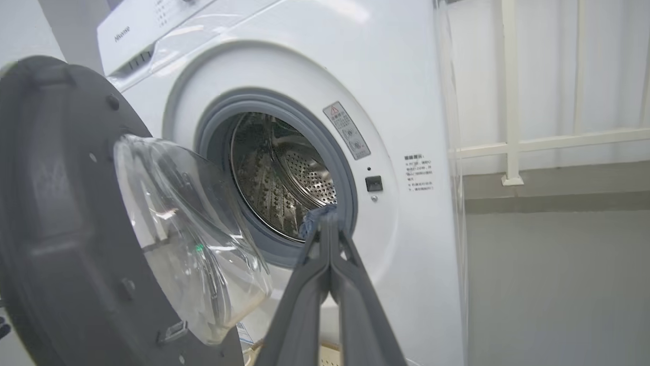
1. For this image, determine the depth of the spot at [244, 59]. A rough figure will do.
Roughly 36 centimetres.
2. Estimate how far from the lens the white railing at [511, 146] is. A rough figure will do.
91 centimetres.
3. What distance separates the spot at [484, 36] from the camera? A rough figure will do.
The spot at [484, 36] sits about 83 centimetres away.
